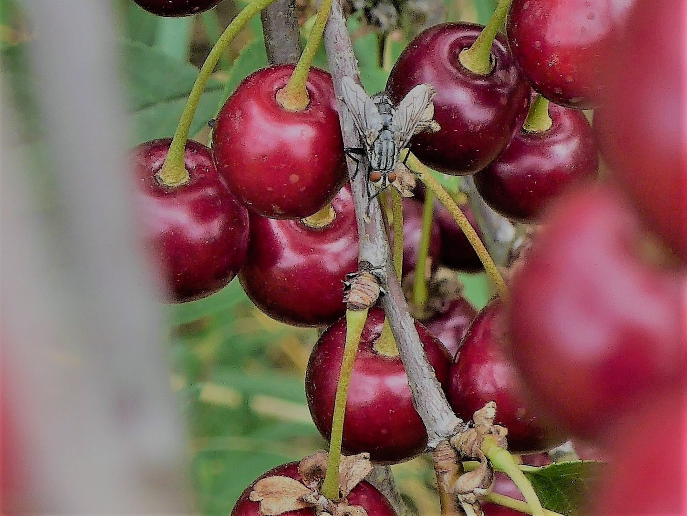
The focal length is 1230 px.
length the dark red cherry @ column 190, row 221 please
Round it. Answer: 2 centimeters.
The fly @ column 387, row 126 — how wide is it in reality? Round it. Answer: 1 centimeter.
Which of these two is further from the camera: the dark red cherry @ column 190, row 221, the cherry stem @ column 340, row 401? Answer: The dark red cherry.
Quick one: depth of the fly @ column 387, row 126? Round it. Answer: 15 centimeters.
